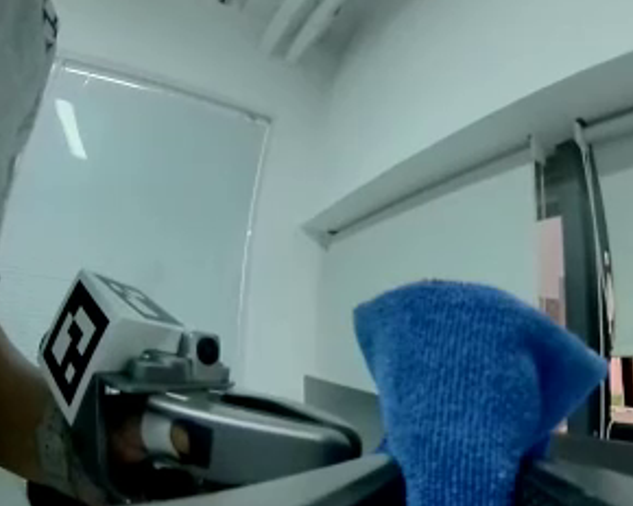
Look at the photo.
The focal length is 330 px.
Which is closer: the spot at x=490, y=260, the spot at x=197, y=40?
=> the spot at x=490, y=260
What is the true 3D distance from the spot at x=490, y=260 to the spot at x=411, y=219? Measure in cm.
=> approximately 40.8 cm
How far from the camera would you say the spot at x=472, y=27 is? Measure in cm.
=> approximately 86.9 cm
